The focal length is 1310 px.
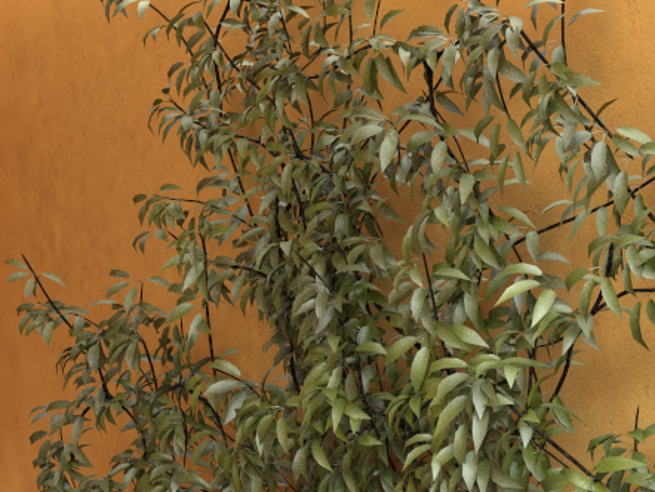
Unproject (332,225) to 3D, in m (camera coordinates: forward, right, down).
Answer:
(2.81, 0.01, -0.04)

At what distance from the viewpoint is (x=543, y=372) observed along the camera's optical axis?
2.77 meters

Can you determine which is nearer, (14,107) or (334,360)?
(334,360)

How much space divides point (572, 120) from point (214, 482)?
1159 mm

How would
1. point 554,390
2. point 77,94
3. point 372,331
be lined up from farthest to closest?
point 77,94 → point 372,331 → point 554,390

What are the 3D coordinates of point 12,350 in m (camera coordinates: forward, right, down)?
(4.87, -1.18, 0.39)

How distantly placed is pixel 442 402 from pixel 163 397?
3.33 feet

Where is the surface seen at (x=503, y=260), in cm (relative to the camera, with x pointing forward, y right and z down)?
(259, 34, 3)

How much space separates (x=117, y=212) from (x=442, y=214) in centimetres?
218

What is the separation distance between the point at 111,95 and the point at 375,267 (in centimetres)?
186

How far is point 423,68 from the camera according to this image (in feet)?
9.91

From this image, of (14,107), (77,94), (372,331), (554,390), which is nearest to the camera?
(554,390)

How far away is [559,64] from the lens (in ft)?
7.45

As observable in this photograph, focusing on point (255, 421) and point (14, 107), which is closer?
point (255, 421)

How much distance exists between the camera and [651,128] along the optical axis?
99.5 inches

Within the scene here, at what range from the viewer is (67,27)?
175 inches

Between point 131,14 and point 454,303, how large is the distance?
6.04 feet

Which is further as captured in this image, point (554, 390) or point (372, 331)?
point (372, 331)

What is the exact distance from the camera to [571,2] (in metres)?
2.67

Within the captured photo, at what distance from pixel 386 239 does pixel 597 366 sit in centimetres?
68

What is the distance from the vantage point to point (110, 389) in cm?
426

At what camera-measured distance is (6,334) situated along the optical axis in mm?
4908

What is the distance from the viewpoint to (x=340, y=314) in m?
2.82
